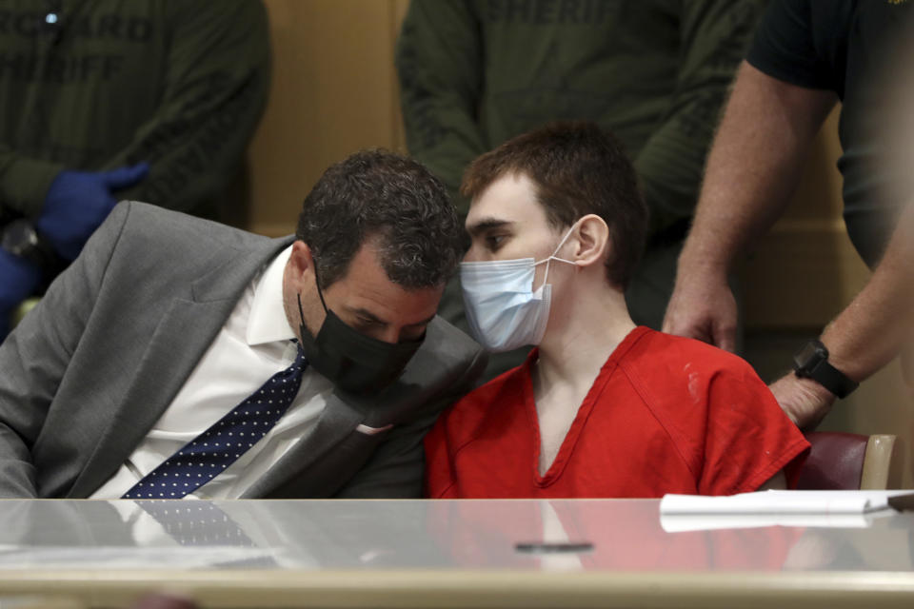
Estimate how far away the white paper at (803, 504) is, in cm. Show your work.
Edge pixels: (661, 502), (888, 502)
Physical size ≈ 25.4 cm
Apparent size = 888 − 661 = 227 px
Focal length ≈ 6670 px
Depth = focal length × physical size / apparent size = 6670 × 25.4 / 227 = 746.3 cm
